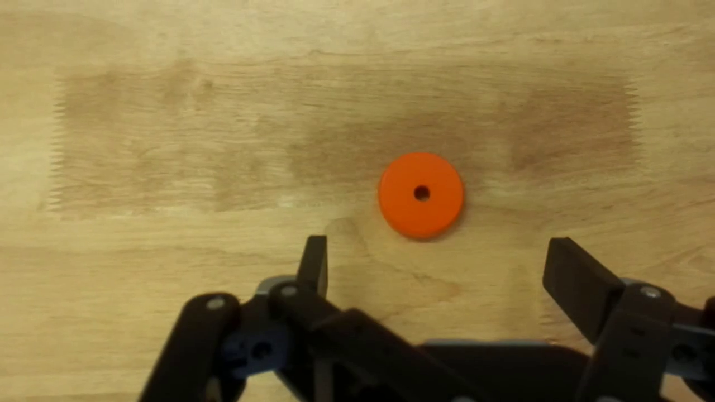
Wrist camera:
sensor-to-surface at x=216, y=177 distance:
190mm
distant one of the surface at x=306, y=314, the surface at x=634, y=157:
the surface at x=634, y=157
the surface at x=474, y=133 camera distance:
187mm
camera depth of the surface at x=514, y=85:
190mm
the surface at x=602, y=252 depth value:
178mm
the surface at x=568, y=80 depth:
189mm
